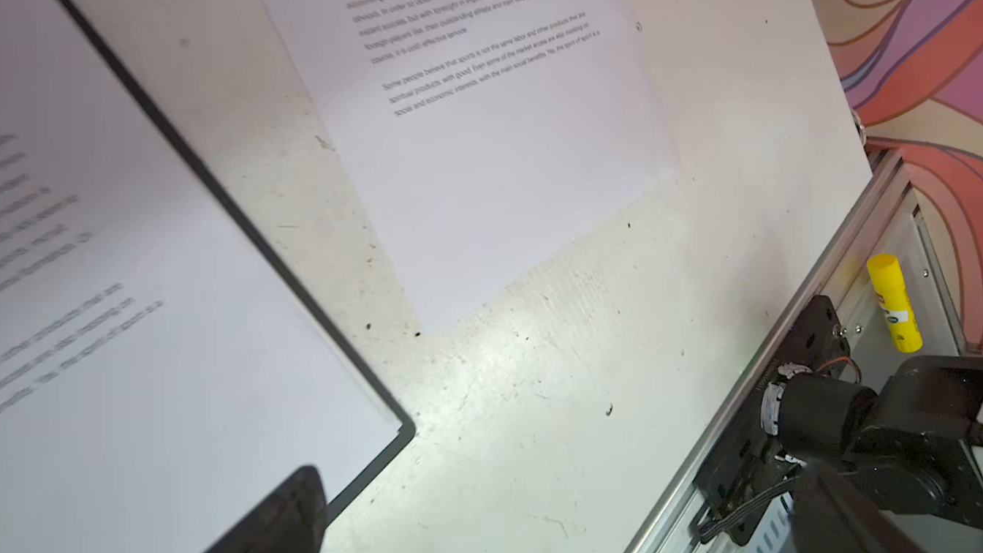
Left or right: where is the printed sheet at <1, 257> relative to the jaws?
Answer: To bring the tool in line with the printed sheet at <1, 257>, nudge it left.
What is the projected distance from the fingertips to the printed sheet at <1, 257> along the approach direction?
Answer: The gripper's remaining advance to be level with the printed sheet at <1, 257> is 3.5 inches.
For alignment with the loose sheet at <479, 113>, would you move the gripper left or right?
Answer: Measured against the claw, the loose sheet at <479, 113> lies left.
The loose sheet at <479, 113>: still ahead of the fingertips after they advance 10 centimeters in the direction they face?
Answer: yep
